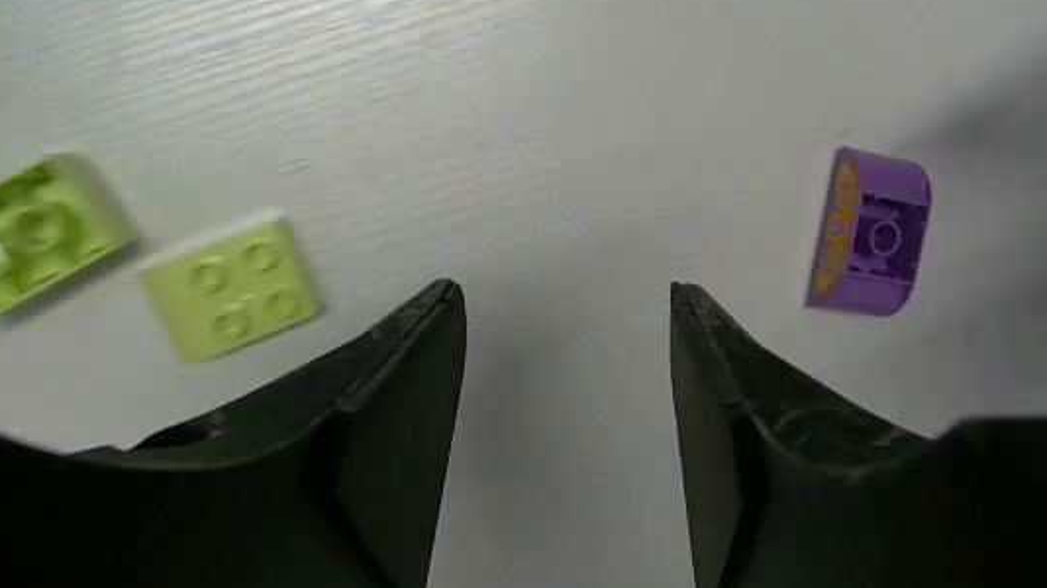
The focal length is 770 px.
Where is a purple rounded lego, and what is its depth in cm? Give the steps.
Pixel: (875, 216)
Edge pixels: (856, 310), (887, 157)
Apparent size = √((887 - 856)² + (310 - 157)²) = 156 px
Real size ≈ 5.8 cm
Depth = focal length × real size / apparent size = 770 × 5.8 / 156 = 28.6 cm
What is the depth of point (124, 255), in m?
0.231
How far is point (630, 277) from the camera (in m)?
0.270
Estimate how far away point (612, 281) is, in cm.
26.8
